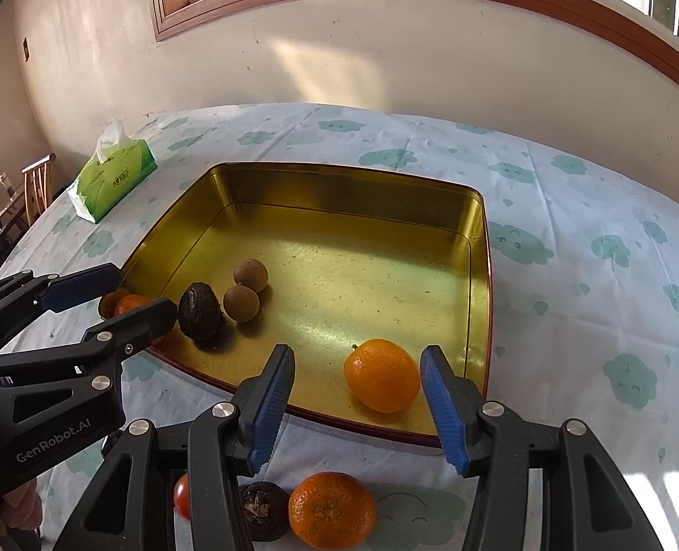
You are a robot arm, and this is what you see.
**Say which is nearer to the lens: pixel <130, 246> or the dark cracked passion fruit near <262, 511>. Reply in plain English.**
That would be the dark cracked passion fruit near <262, 511>.

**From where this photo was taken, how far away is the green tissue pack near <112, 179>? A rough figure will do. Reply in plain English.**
I'd say 31 cm.

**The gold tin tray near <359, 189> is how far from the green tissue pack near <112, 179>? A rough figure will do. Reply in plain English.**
Around 35 cm, point to point.

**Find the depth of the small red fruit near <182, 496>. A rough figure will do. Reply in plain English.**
Estimated at 10 cm.

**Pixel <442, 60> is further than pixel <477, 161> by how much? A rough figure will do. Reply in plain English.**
By about 9 cm.

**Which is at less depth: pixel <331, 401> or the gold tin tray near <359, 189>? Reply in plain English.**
Should be pixel <331, 401>.

